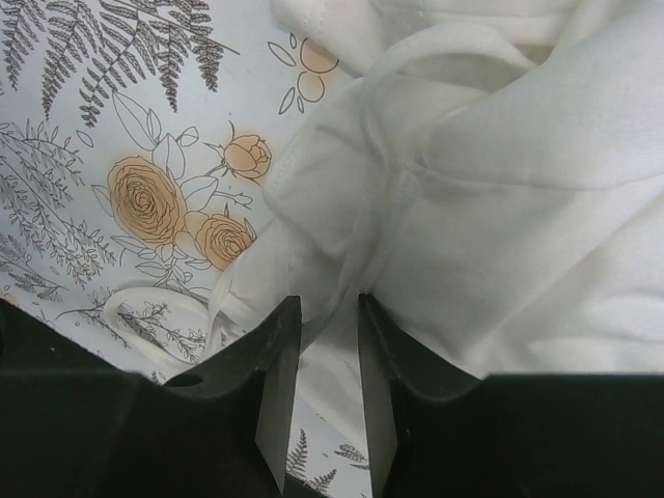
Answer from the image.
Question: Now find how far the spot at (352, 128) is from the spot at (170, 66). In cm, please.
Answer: 7.4 cm

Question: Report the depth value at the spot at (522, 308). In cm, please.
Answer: 10.2 cm

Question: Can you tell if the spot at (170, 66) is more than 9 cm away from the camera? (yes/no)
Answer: Yes

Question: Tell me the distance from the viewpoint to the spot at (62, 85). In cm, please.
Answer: 16.3 cm

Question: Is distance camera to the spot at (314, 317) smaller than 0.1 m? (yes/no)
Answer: No

